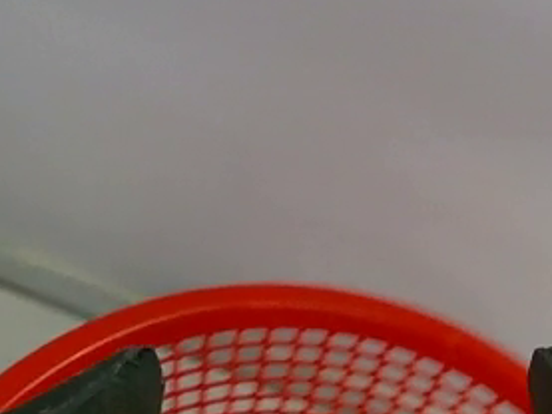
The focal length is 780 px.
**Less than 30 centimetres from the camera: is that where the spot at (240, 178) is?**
no

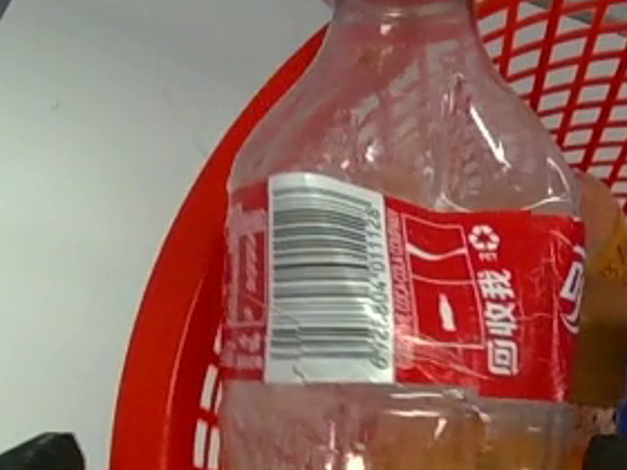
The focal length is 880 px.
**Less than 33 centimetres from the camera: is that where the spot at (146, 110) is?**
no

